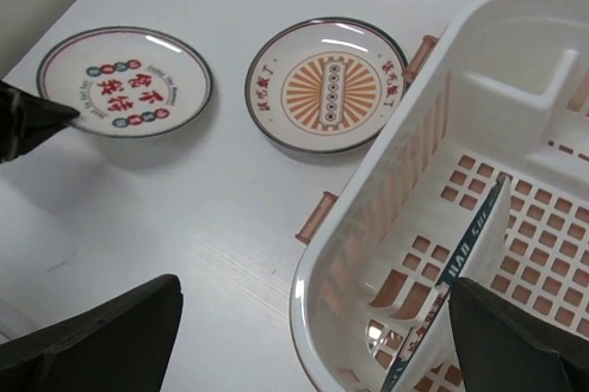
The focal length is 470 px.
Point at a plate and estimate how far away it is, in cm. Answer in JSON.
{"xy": [136, 84], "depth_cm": 59.5}
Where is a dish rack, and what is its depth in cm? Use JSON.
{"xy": [560, 87], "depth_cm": 42.9}
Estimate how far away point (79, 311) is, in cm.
51.2
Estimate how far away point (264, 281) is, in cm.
50.3
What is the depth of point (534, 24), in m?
0.42
